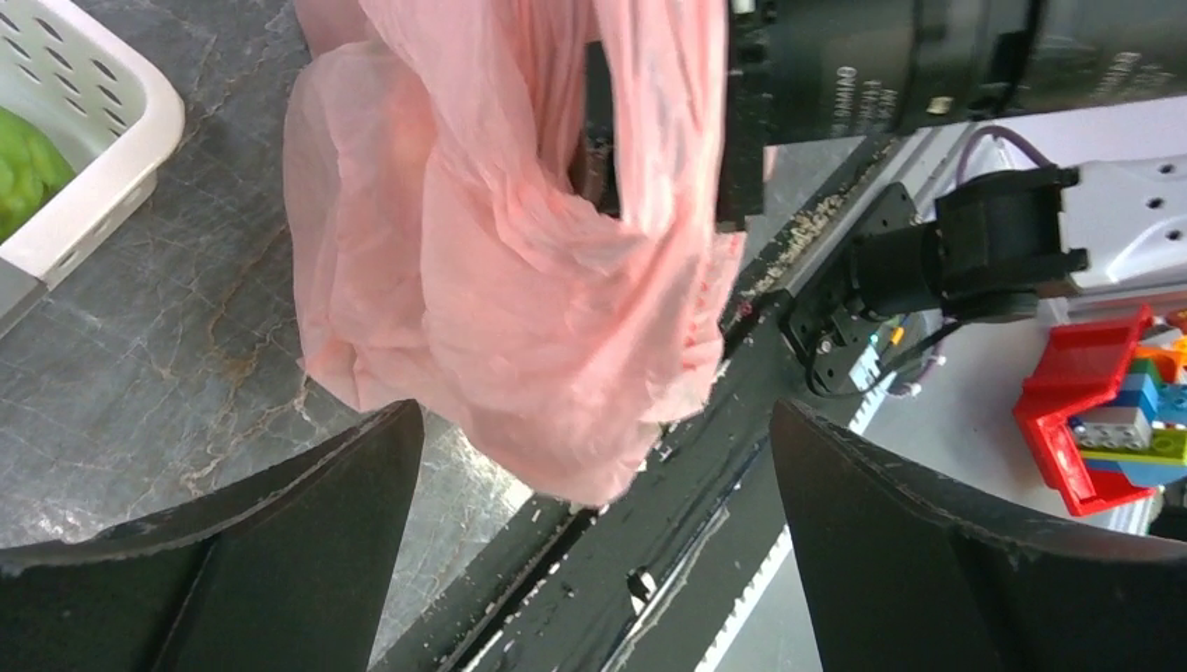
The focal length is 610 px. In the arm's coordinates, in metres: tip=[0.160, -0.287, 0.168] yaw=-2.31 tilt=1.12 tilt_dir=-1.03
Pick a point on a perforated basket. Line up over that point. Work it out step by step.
Perforated basket: pixel (84, 87)
Where the gripper would land: (423, 425)
Error right in the picture ≈ -0.126 m
Error up in the picture ≈ 0.106 m
Picture right, in the arm's axes = (cos(yaw), sin(yaw)) = (cos(-2.31), sin(-2.31)) = (-0.674, -0.739)
Picture up, in the arm's axes = (-sin(yaw), cos(yaw)) = (0.739, -0.674)
Move = error right × picture right + error up × picture up = -0.126 × (-0.674, -0.739) + 0.106 × (0.739, -0.674) = (0.163, 0.022) m
Goal = tip + move = (0.160, -0.287) + (0.163, 0.022) = (0.323, -0.265) m
Length of the move = √(0.163² + 0.022²) = 0.164 m
Already lined up (within 0.02 m)? 0.164 ≥ 0.02, so no
